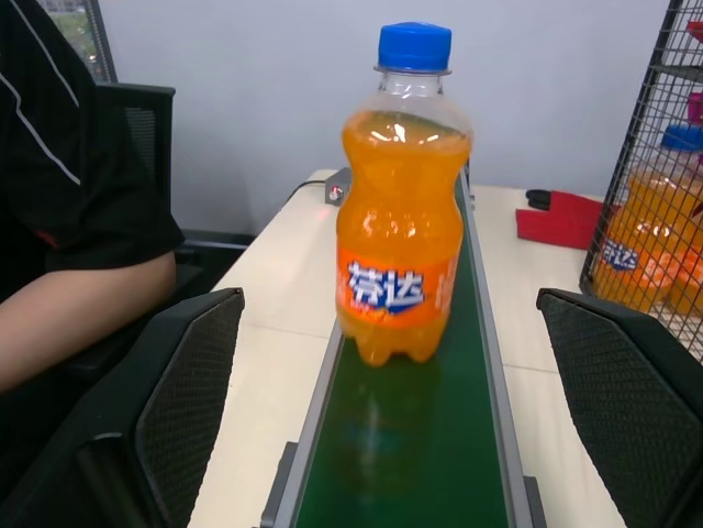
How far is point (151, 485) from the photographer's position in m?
0.060

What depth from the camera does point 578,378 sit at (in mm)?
86

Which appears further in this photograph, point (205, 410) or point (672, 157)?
point (672, 157)

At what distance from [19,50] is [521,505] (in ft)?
1.570

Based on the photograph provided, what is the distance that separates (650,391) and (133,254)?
0.477 metres

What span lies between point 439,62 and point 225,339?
0.148 meters

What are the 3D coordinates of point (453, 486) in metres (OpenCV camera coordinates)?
(0.041, 0.089, 0.174)

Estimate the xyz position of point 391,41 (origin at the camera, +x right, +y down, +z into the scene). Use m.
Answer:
(0.016, -0.092, 0.177)

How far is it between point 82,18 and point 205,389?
3.237ft

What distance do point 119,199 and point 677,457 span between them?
0.487 metres

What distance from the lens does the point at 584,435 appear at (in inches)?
3.29

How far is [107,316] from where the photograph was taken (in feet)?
1.467

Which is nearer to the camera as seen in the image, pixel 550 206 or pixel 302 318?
pixel 302 318

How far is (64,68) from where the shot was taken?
39.3 centimetres

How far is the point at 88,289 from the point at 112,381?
0.434 meters

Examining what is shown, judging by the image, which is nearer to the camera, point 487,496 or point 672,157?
point 487,496

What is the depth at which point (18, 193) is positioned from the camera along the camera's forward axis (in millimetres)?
389

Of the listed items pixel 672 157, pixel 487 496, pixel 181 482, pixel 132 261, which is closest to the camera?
pixel 181 482

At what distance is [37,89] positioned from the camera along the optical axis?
374 mm

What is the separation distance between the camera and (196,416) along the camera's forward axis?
74mm

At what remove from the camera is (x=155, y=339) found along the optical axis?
0.232 feet

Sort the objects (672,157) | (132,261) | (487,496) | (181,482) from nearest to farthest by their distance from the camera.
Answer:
(181,482), (487,496), (672,157), (132,261)

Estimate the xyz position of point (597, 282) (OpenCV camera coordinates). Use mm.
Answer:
(232, 16, 408)
